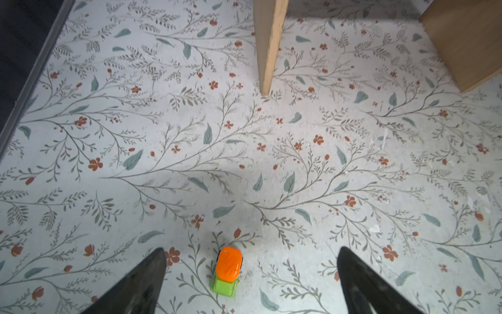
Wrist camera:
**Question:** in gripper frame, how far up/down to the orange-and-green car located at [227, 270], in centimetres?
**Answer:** Down by 9.3cm.

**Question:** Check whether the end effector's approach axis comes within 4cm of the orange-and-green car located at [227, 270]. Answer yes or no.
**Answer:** No.

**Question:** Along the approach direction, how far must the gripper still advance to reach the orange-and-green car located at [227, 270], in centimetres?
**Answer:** 5.3cm.

